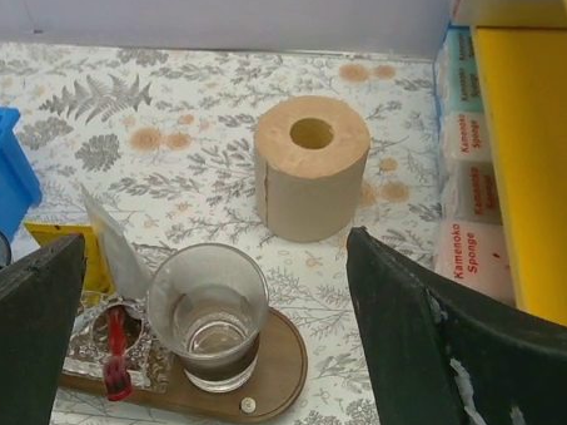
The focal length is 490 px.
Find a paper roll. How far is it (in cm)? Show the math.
Position in the image: (312, 138)
Edge pixels: (312, 97), (312, 241)
Apparent span = 241 - 97 = 144 px
Actual span: about 14.3 cm
Distance from the camera = focal length * actual span / apparent span = 490 * 14.3 / 144 = 48.7 cm
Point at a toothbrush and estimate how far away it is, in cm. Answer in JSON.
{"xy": [114, 370], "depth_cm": 26.6}
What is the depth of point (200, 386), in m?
0.39
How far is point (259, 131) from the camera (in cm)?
46.1
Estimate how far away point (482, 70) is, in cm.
43.9
